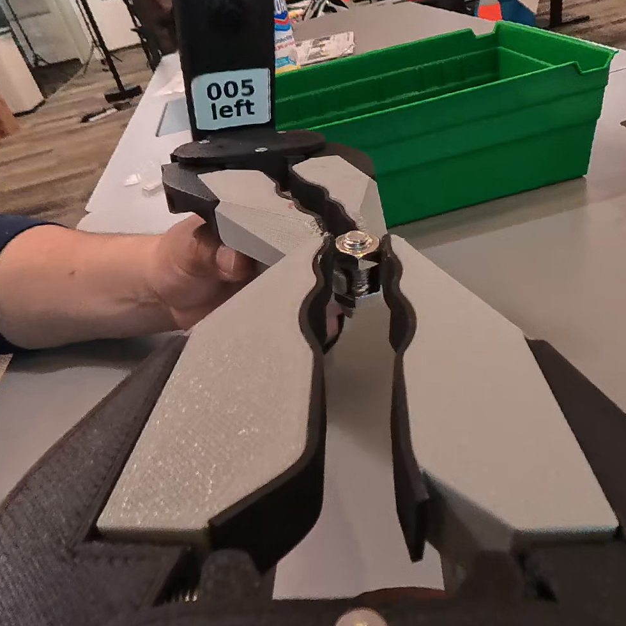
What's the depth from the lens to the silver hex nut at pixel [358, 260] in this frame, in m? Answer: It's about 0.138 m away.
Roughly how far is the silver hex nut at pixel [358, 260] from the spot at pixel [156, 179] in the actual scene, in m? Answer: They're about 0.586 m apart.
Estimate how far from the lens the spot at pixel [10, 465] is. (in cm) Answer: Around 32.0 cm.
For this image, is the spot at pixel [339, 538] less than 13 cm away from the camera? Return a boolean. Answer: false
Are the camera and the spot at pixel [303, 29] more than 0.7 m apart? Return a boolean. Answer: true
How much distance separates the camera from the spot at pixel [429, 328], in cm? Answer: 9.6 cm or so.
